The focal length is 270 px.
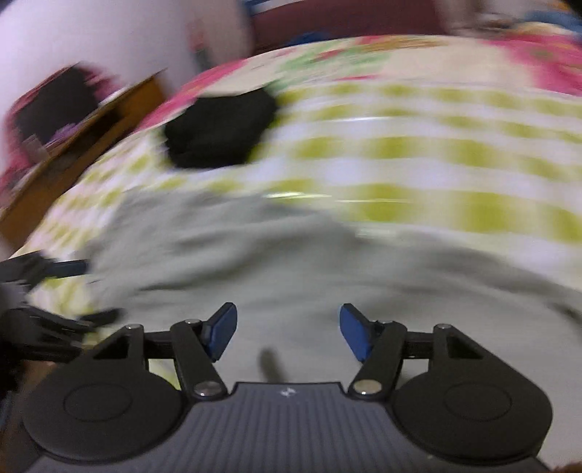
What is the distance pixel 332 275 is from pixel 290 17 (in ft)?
7.281

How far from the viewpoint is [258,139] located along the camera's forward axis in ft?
1.317

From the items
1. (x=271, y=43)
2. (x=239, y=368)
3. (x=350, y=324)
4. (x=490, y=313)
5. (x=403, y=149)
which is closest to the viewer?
(x=350, y=324)

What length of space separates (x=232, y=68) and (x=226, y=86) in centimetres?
34.3

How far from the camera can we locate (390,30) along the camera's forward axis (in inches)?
51.81

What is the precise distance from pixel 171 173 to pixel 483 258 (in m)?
0.438

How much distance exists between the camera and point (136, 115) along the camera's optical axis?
1.272 meters

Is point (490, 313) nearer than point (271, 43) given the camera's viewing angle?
Yes

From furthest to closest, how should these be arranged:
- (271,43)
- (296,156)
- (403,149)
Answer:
(271,43) → (296,156) → (403,149)

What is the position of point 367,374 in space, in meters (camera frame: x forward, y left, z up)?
(0.063, -0.020, -0.034)

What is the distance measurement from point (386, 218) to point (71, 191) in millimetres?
945

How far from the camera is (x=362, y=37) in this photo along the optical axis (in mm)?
785

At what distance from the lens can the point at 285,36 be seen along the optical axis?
1.657m

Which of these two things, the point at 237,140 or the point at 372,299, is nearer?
the point at 372,299

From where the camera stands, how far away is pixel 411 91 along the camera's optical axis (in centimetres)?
39.1

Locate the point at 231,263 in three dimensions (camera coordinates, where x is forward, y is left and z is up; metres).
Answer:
(0.226, 0.049, -0.015)

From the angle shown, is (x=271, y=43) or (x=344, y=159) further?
(x=271, y=43)

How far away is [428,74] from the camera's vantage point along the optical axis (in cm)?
42.3

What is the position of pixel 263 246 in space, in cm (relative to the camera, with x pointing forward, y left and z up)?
(22.4, 2.2, -0.1)

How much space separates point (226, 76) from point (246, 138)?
0.725 m

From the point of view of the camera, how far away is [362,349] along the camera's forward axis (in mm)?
96

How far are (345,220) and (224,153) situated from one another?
8.76 inches

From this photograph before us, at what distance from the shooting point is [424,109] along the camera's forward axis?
1.122ft
